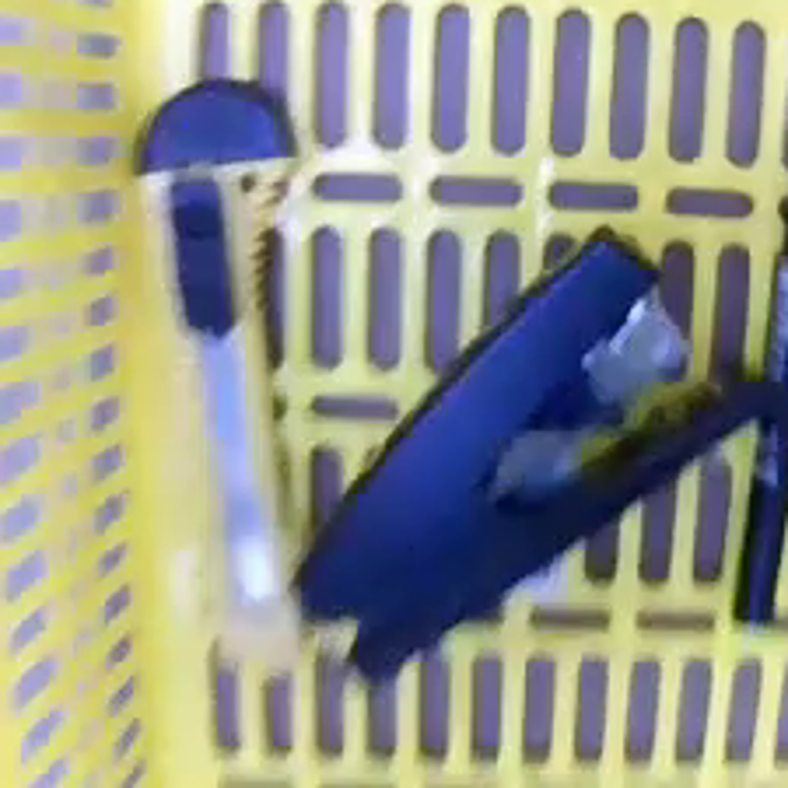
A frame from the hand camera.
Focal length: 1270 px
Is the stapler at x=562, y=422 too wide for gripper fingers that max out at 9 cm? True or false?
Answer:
False
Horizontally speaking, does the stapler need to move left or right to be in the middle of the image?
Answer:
left
